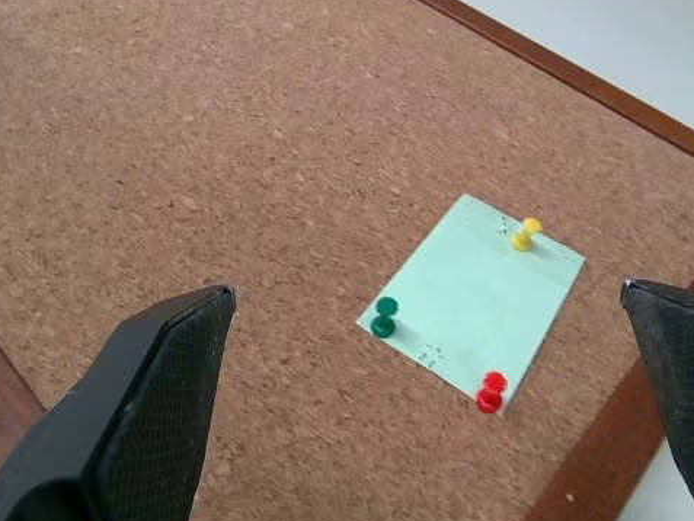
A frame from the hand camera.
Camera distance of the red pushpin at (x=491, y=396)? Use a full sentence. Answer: The camera sees the red pushpin at (x=491, y=396) at a depth of 6.2 in.
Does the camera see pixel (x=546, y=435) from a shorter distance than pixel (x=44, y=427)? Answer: no
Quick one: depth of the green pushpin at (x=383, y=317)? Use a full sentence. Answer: The distance between the lens and the green pushpin at (x=383, y=317) is 6.7 in.
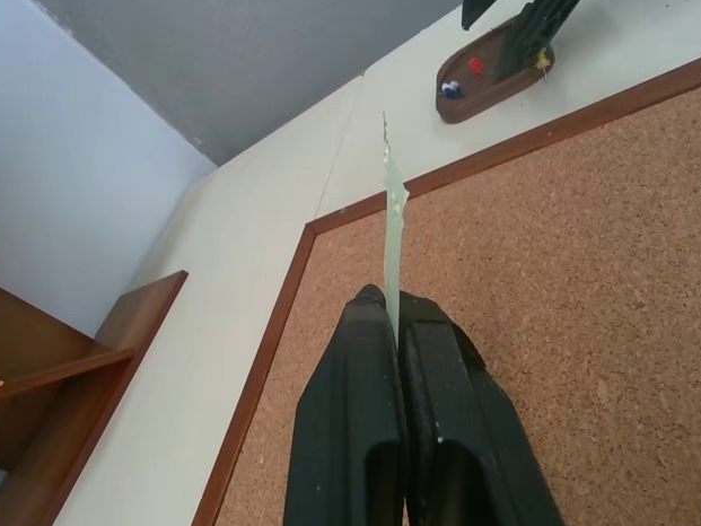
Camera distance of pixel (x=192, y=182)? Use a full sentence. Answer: The camera sees pixel (x=192, y=182) at a depth of 32.0 in.
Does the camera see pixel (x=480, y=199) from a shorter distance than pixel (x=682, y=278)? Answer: no
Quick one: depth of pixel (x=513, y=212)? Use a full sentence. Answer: The distance between the lens and pixel (x=513, y=212) is 8.9 in.
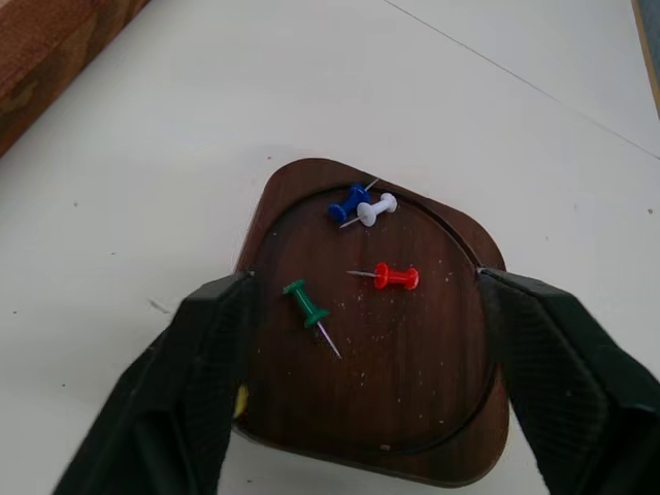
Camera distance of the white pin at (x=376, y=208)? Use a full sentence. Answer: The camera sees the white pin at (x=376, y=208) at a depth of 6.1 in.
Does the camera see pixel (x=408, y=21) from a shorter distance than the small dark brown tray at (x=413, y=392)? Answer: no
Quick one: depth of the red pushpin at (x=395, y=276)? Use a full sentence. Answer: The distance between the lens and the red pushpin at (x=395, y=276) is 6.0 in.
